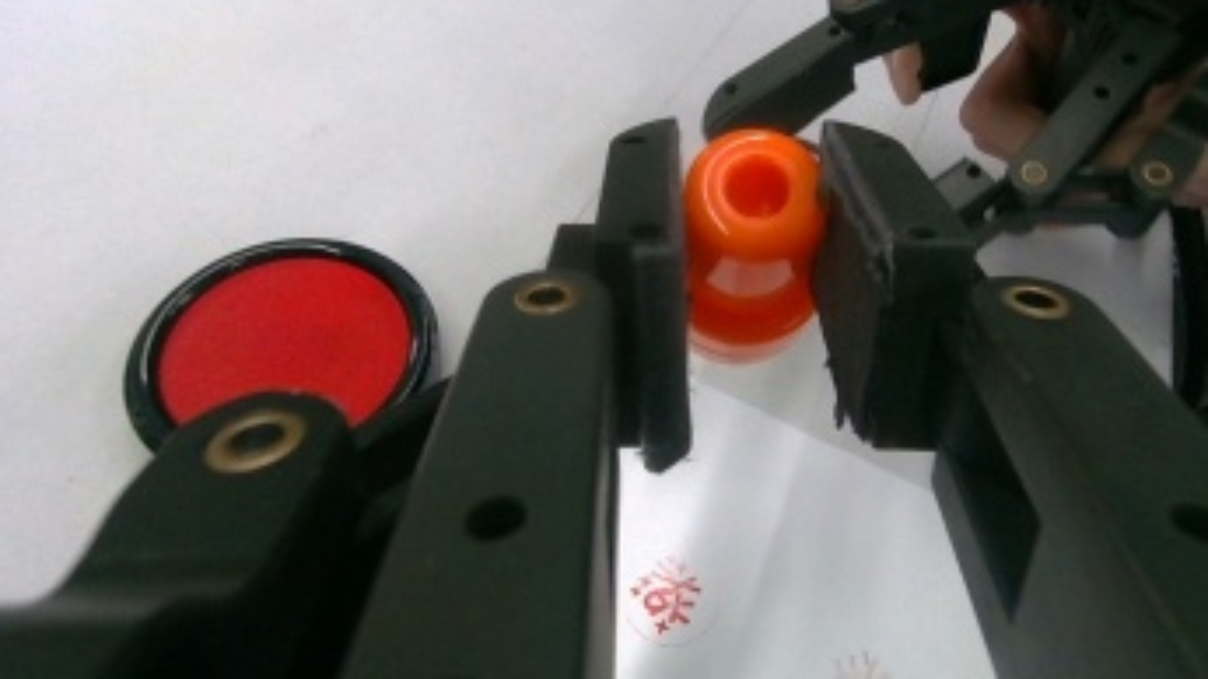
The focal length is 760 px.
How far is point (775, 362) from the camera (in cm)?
22.7
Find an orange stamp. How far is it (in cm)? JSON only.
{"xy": [754, 243], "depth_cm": 10.0}
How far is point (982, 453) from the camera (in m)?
0.076
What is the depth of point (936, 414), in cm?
8.5
